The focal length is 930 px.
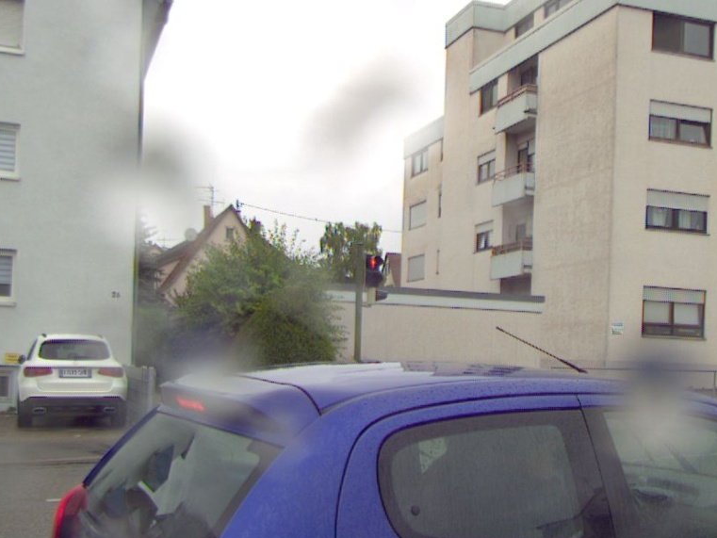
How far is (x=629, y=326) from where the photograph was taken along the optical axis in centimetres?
2957

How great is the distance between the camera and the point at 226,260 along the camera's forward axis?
1878 centimetres

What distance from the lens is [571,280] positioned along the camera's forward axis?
31.2 meters

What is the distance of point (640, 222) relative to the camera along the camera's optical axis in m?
29.9

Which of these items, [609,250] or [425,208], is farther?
[425,208]

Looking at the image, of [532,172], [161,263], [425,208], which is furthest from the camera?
[161,263]

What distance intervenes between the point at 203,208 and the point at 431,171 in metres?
25.8

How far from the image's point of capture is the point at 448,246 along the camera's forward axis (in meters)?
41.1

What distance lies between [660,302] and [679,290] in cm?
80

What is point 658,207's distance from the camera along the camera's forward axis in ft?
99.8

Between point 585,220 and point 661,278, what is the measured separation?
3.06m

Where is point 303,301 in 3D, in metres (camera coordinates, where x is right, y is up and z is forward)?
(-1.01, -0.58, 17.14)

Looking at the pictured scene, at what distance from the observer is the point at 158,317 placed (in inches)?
1384

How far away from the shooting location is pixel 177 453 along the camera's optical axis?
9.48 feet

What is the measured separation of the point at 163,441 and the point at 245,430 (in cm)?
93

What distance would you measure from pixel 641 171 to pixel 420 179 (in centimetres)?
2088

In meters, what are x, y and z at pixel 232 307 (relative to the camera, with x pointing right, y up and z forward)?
(-2.42, -0.73, 17.89)

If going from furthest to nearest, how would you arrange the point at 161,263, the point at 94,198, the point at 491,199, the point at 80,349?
the point at 161,263, the point at 491,199, the point at 94,198, the point at 80,349

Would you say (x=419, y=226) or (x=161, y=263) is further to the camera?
(x=161, y=263)

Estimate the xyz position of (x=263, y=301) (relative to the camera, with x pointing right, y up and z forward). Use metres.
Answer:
(-1.73, -0.59, 16.99)

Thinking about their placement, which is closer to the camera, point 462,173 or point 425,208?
point 462,173

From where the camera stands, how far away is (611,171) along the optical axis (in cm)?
2968

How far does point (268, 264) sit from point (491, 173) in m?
20.7
